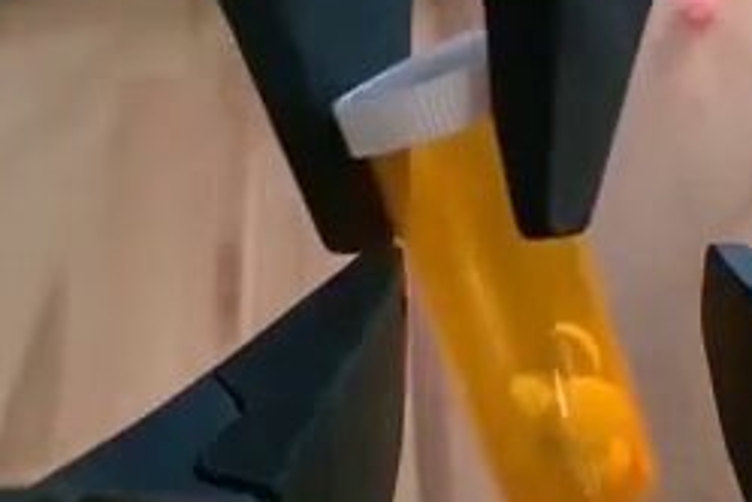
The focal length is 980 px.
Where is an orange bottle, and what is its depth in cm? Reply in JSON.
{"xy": [548, 373], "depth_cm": 12.6}
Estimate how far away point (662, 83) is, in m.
0.565
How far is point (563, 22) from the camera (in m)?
0.119
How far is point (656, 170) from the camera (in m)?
0.531
